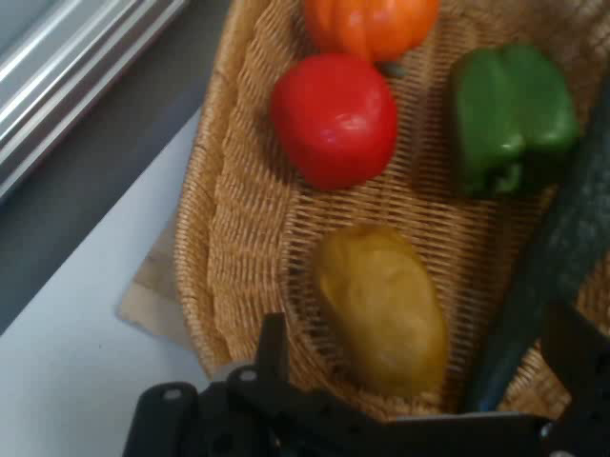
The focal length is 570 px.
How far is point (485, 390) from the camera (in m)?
0.293
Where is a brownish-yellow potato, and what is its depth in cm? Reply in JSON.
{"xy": [381, 308], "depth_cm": 27.9}
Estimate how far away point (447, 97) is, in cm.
34.9
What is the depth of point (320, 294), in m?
0.296
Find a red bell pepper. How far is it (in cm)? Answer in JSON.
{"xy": [334, 118], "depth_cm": 31.2}
